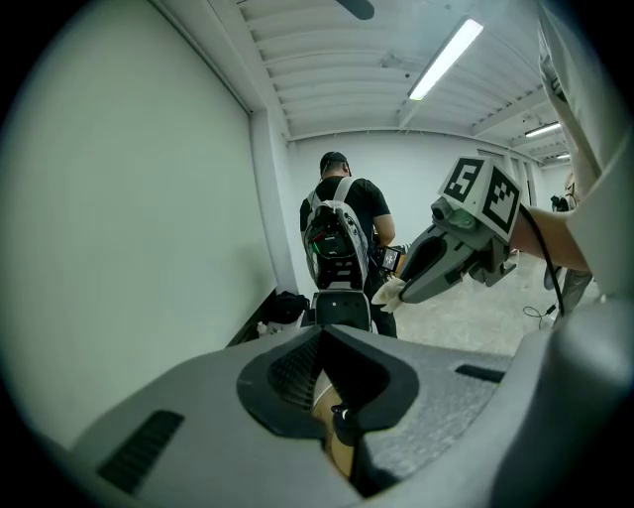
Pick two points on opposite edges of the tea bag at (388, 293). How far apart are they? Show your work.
Physical size: about 3.5 cm
Edge pixels: (381, 286), (400, 304)
Size in pixels = sqrt((400 - 381)^2 + (304 - 286)^2) = 26 px
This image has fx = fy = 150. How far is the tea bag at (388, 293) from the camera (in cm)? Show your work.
Depth = focal length * physical size / size in pixels = 150 * 3.5 / 26 = 20.2 cm
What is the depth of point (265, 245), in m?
1.448
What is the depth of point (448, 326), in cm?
126.7
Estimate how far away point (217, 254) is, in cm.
76.1
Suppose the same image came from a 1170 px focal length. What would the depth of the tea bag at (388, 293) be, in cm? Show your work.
Depth = focal length * physical size / size in pixels = 1170 * 3.5 / 26 = 157.5 cm
